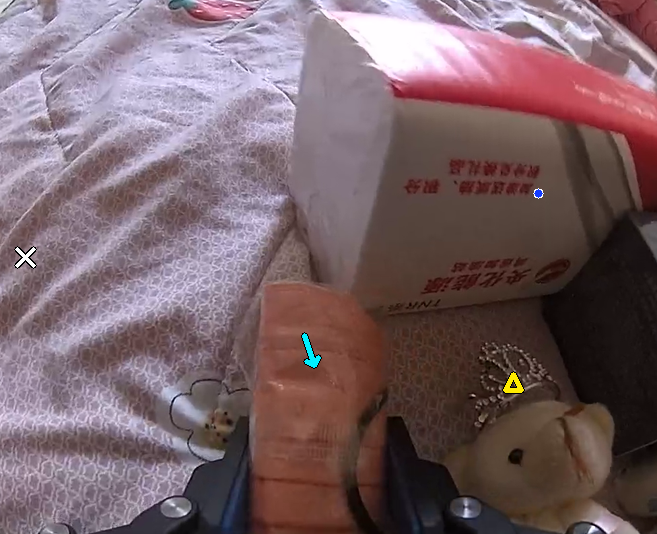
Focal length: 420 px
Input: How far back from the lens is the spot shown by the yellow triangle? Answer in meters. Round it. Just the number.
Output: 0.12
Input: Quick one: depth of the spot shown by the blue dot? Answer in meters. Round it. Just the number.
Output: 0.10
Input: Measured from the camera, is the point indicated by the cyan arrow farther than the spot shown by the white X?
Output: nope
